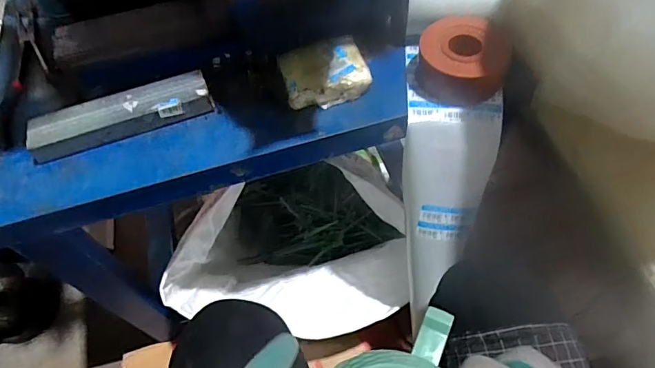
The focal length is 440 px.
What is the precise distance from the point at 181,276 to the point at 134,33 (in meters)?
0.402

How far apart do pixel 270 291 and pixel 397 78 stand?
47.8 centimetres

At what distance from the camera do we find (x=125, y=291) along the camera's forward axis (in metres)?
0.656

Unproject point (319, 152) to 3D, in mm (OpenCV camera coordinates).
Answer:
(-9, -37, 525)

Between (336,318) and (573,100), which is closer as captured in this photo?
(573,100)

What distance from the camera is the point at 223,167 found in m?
0.495

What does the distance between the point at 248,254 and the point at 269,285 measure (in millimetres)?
270

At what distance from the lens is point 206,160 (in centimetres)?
49.5

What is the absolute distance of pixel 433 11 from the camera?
521 mm

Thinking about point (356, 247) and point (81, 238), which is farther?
point (356, 247)

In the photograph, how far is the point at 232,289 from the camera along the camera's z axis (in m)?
0.846

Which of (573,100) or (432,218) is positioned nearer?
(573,100)

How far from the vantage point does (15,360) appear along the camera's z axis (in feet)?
3.442

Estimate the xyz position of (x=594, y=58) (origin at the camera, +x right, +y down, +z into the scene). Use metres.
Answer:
(0.255, -0.120, 0.424)

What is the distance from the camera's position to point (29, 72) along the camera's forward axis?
22.78 inches

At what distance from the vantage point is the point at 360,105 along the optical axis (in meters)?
0.520

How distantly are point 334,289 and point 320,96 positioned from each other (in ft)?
1.388

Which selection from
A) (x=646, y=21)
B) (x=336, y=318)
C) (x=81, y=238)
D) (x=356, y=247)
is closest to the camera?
(x=646, y=21)

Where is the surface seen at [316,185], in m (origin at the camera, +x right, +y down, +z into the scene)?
(-0.028, 0.003, 1.092)

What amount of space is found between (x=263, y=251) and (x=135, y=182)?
652 millimetres

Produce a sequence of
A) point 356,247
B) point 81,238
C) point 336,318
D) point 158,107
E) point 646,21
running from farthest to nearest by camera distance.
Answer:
point 356,247 > point 336,318 > point 81,238 > point 158,107 > point 646,21

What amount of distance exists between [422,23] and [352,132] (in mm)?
157

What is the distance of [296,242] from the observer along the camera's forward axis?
0.989 metres
